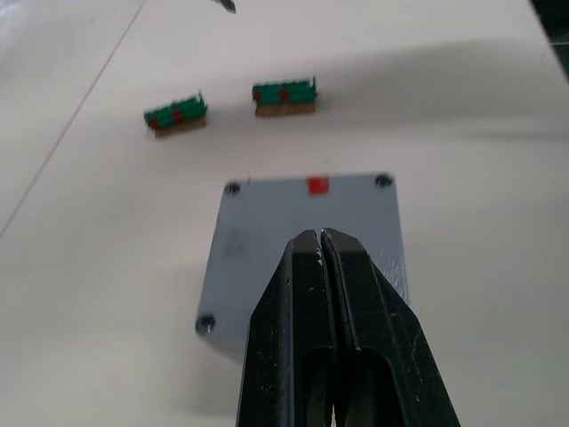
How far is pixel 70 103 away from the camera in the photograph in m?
0.34

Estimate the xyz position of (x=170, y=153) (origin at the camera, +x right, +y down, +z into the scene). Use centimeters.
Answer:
(-8.9, -4.5, 26.8)

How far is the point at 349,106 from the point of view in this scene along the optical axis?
0.866ft

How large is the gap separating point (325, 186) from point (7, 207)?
26.2 centimetres

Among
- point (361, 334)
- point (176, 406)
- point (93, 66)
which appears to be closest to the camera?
point (361, 334)

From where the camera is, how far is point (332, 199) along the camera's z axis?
145 mm

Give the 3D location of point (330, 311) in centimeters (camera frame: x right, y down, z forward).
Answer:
(0.8, 1.8, 6.3)

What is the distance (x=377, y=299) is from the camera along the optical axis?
6.4 centimetres

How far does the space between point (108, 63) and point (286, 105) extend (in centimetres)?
22.4

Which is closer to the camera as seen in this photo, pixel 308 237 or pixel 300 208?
pixel 308 237

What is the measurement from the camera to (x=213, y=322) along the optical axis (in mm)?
124

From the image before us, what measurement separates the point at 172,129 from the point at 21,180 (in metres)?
0.13

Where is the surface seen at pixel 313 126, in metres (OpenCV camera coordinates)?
(0.020, -0.063, 0.258)

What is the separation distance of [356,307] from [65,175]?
29.0 cm

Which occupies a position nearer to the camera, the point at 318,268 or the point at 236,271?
the point at 318,268

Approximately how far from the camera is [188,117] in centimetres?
27.8

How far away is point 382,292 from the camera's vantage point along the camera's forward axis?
0.218 feet

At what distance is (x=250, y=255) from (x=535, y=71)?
0.852 feet

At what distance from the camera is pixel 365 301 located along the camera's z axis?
0.06 meters

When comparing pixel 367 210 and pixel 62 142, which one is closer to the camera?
pixel 367 210

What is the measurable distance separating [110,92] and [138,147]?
96 millimetres

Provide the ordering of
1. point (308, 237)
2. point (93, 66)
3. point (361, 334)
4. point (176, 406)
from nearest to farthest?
1. point (361, 334)
2. point (308, 237)
3. point (176, 406)
4. point (93, 66)

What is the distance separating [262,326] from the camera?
0.06 metres
